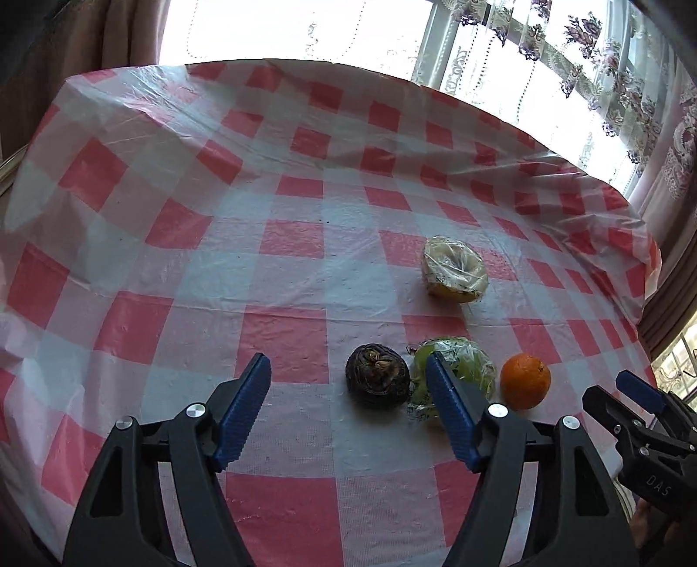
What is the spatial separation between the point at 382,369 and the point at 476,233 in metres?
0.272

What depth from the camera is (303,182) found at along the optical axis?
0.327 meters

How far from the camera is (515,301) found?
245 mm

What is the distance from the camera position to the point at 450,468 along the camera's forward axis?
0.410 feet

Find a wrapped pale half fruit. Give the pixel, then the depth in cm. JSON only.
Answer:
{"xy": [454, 269], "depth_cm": 20.4}

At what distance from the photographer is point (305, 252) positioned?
22.8 centimetres

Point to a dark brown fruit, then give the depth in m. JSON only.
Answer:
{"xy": [377, 376], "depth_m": 0.138}

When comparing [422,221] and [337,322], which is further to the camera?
[422,221]

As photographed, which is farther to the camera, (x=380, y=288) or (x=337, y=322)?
(x=380, y=288)

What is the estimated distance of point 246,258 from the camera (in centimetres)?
20.9

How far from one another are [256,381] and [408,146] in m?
0.451

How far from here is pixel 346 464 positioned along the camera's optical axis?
120mm

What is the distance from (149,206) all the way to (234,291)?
132 millimetres

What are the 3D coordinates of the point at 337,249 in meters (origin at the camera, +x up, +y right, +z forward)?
(0.036, -0.011, 0.240)

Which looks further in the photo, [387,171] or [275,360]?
[387,171]

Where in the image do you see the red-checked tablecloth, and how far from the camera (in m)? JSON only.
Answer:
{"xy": [283, 340], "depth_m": 0.165}

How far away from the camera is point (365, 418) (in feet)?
0.461

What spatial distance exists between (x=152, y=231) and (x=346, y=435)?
0.762ft

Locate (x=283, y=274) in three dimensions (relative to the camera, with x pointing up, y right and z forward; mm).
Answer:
(12, -52, 205)

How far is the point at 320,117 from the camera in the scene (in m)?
0.378
